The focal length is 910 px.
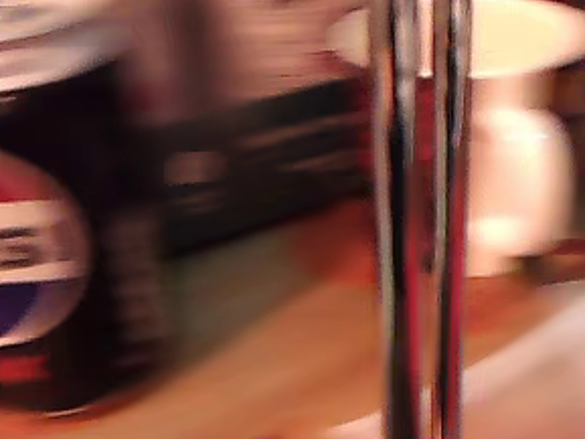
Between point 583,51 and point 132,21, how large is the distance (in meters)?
0.15

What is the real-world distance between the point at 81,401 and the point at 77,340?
2.2cm

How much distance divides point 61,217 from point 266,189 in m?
0.12

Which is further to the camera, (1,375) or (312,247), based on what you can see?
(312,247)

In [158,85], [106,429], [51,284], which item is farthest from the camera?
[158,85]

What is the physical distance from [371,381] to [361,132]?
0.12 metres

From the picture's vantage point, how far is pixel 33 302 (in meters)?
0.25

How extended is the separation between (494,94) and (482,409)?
0.10 meters

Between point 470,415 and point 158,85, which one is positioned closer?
point 470,415

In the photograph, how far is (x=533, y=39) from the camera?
32.6 cm

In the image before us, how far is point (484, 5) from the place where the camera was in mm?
343

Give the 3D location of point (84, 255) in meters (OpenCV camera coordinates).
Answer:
(-0.055, 0.010, 0.249)

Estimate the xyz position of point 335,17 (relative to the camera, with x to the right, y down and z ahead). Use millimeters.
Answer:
(16, -74, 343)

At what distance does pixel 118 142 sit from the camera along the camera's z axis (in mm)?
251

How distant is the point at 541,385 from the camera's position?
267 mm

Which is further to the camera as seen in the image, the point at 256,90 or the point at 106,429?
the point at 256,90

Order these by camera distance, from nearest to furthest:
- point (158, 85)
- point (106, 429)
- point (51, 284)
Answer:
point (51, 284)
point (106, 429)
point (158, 85)

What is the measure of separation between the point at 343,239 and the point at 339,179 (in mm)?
28

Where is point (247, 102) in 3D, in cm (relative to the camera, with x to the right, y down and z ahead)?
(-1.6, -4.3, 34.0)

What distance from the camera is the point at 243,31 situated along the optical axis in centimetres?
34.0

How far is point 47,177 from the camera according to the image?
236mm

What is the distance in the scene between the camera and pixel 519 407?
0.26 m

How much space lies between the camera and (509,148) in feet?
0.94
